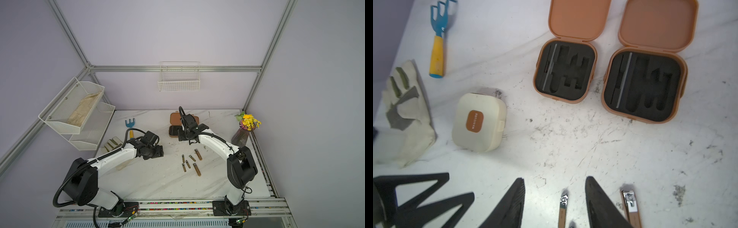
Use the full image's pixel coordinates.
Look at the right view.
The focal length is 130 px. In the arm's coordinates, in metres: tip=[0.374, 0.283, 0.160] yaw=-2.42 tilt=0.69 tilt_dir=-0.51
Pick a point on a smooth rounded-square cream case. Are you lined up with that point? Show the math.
Smooth rounded-square cream case: pixel (480, 122)
Going straight down, the gripper lands at: (575, 157)
Gap right in the picture ≈ -0.184 m
Gap up in the picture ≈ 0.060 m
Picture right, in the arm's axes = (cos(yaw), sin(yaw)) = (cos(-2.42), sin(-2.42)) = (-0.751, -0.661)
Picture up, in the arm's axes = (-sin(yaw), cos(yaw)) = (0.661, -0.751)
Move = gap right × picture right + gap up × picture up = -0.184 × (-0.751, -0.661) + 0.060 × (0.661, -0.751) = (0.178, 0.077) m
New position = tip + move = (0.374, 0.283) + (0.178, 0.077) = (0.552, 0.360) m
Distance to move = √(0.178² + 0.077²) = 0.194 m
Lined up (within 0.02 m)? 0.194 ≥ 0.02, so no
